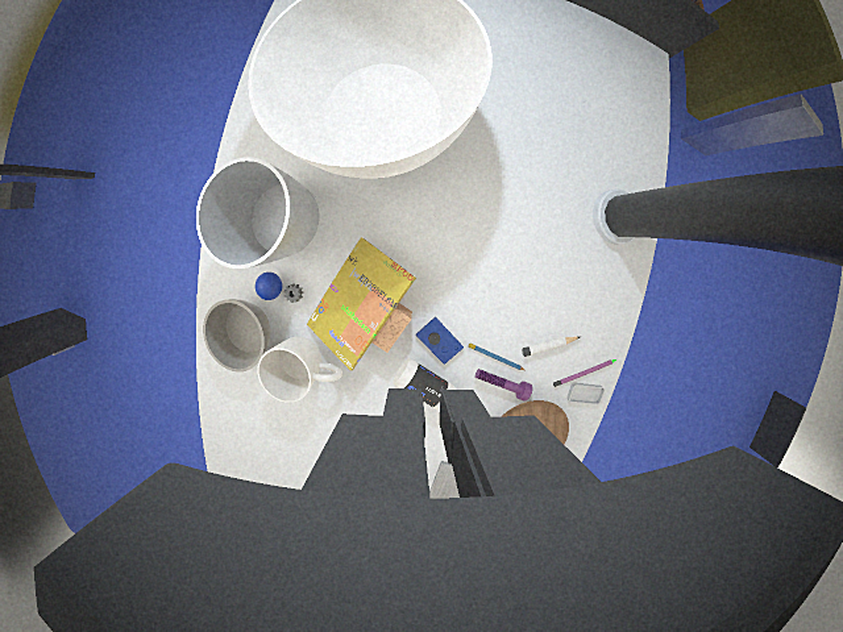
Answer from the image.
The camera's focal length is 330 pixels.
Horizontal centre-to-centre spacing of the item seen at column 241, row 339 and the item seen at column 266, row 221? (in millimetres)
~187 millimeters
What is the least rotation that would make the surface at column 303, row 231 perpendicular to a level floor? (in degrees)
~3 deg
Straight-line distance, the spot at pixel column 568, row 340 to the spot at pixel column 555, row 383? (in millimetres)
~78 millimeters
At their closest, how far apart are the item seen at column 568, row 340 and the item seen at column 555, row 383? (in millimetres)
~60 millimeters
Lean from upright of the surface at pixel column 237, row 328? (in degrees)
~90 deg
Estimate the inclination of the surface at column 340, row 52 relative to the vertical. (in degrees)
~20 deg
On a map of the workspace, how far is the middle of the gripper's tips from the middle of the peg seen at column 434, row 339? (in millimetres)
~75 millimeters
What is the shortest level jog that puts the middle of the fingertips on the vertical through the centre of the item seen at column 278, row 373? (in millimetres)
~223 millimeters
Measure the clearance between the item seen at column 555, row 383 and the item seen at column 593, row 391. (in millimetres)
~9 millimeters
